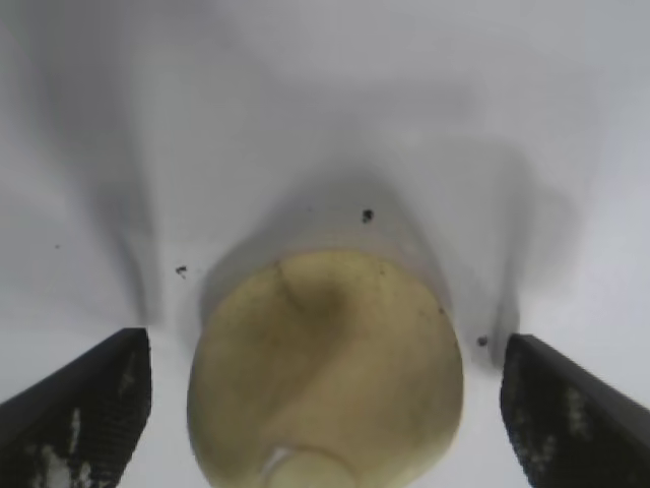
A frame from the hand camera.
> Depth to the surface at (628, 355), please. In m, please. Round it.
Approximately 0.14m
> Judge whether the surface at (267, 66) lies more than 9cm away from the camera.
Yes
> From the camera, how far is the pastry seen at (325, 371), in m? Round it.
Approximately 0.11m
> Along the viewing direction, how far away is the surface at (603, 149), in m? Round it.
Approximately 0.12m
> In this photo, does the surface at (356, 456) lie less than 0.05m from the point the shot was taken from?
No
